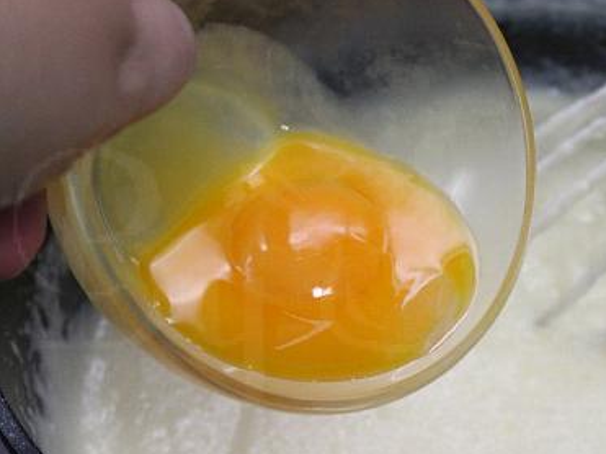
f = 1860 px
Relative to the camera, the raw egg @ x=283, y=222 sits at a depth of 16.3 inches.
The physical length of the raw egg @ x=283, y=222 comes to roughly 3.2 inches.
